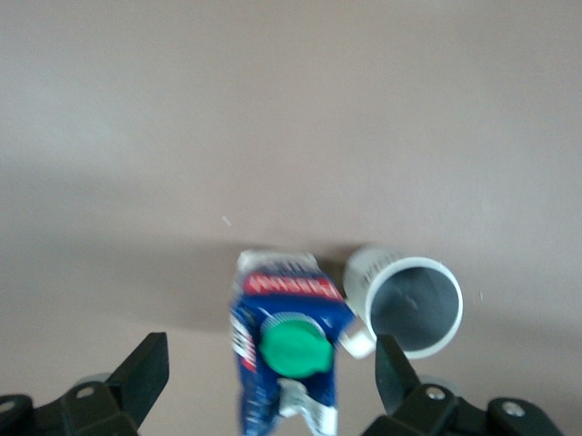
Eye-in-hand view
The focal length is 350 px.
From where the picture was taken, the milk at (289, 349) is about 8.3 in away.
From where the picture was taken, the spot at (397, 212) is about 14.8 in away.
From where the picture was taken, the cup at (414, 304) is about 13.5 in away.
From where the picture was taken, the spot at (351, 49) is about 14.0 in away.
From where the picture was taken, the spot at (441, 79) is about 14.4 in away.
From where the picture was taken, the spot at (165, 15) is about 13.2 in away.
